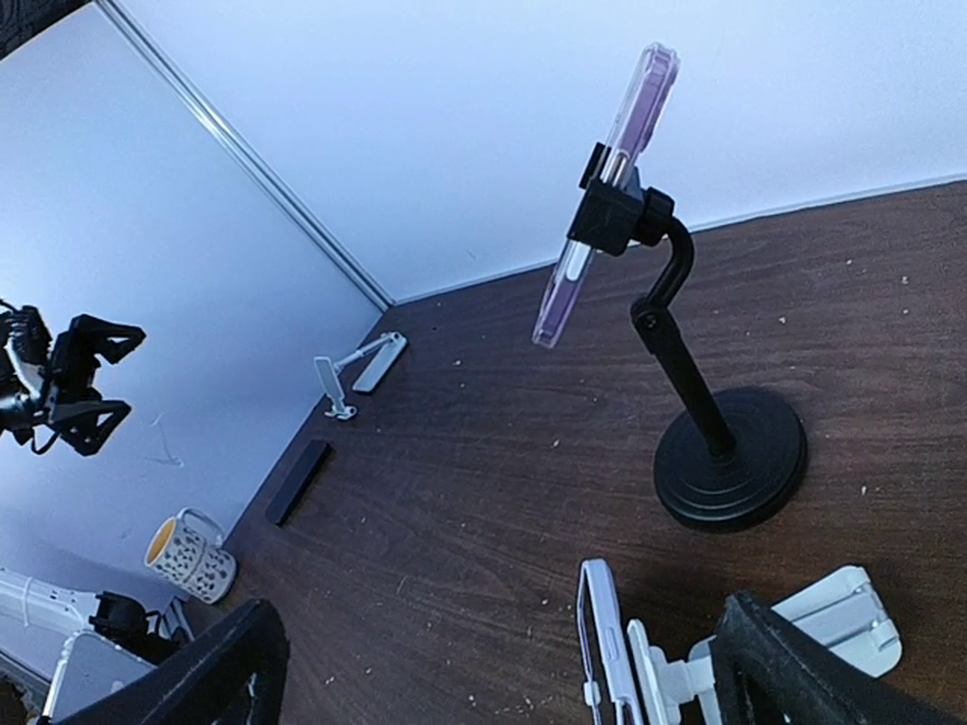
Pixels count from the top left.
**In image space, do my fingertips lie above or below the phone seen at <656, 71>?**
Below.

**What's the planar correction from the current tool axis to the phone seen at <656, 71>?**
6.0 cm right and 12.0 cm up.

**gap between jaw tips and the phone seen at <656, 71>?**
18.9 cm.

